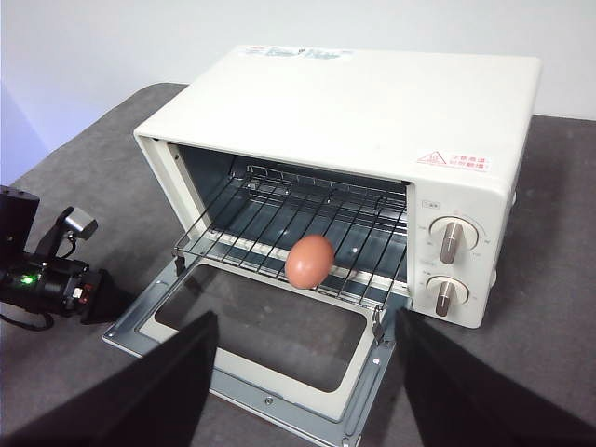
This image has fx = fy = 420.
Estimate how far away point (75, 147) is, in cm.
84.7
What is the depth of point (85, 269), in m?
0.469
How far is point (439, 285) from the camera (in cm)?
38.1
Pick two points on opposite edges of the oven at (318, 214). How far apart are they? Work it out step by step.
True size: about 39.9 cm
Edges: (286, 428), (344, 51)
Apparent size = sqrt((344 - 286)^2 + (428 - 51)^2) = 381 px
